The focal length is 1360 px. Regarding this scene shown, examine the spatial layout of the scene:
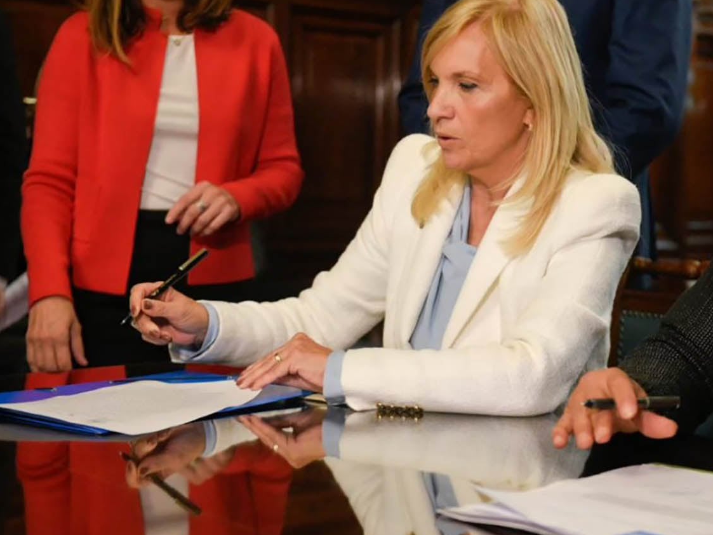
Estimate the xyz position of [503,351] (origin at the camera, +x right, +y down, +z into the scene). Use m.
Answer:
(0.19, 0.11, 1.74)

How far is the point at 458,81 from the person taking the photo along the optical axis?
211 cm

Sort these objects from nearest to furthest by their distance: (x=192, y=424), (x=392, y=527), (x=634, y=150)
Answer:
(x=392, y=527) < (x=192, y=424) < (x=634, y=150)

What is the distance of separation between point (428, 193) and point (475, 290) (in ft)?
0.78

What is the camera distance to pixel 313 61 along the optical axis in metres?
4.54

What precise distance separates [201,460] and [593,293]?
693 mm

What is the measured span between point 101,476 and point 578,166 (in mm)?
1034

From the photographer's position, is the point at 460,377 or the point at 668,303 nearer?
the point at 460,377

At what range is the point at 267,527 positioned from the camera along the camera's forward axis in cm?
115

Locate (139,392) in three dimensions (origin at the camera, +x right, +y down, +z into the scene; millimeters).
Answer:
(-281, 161, 1801)

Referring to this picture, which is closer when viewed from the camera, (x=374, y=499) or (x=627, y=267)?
(x=374, y=499)

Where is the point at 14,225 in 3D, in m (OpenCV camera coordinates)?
(-0.77, -0.10, 3.14)

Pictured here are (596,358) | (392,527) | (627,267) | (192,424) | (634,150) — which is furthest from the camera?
(634,150)

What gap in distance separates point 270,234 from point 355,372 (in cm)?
276

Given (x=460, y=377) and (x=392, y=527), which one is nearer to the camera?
(x=392, y=527)

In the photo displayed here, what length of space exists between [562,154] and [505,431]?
0.61 meters

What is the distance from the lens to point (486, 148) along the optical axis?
2.07 m

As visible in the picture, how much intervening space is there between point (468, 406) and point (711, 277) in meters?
0.35

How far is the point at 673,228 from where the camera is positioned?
4.83 meters

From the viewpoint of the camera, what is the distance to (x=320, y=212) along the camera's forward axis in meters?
4.62

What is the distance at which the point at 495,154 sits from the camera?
2.08 metres

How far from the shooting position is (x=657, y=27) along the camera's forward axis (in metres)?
2.74

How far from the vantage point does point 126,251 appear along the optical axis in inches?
100
